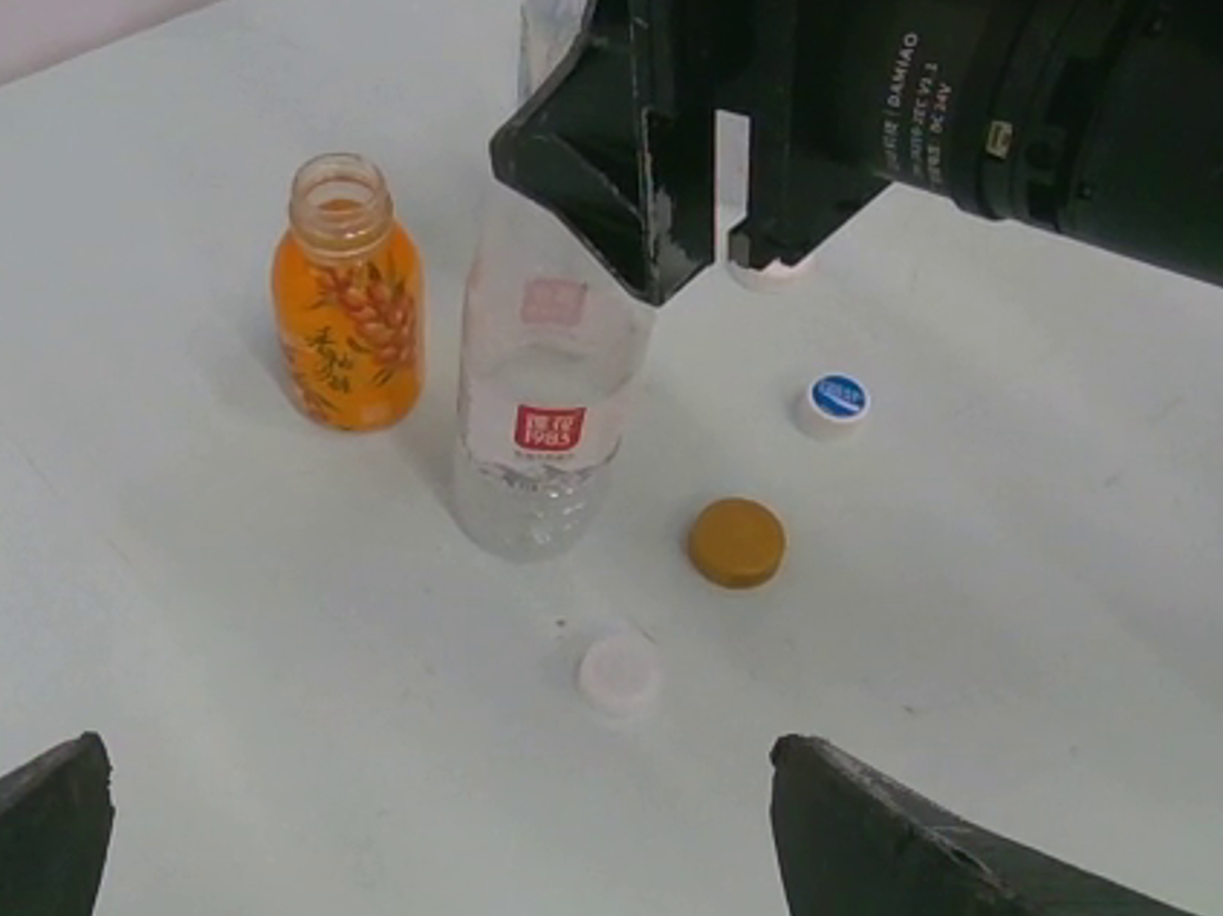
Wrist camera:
Input: Disregarding distance from the camera, which is smaller: the white cap @ x=620, y=674 or the bottle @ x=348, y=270?
Output: The white cap.
Input: Would a person carrying the white cap @ x=620, y=674 over to the bottle have to move it toward the right or the left side of the photo?
Output: Left.
Input: Against the bottle, is the white cap @ x=620, y=674 down or up in the picture?
Output: Down.
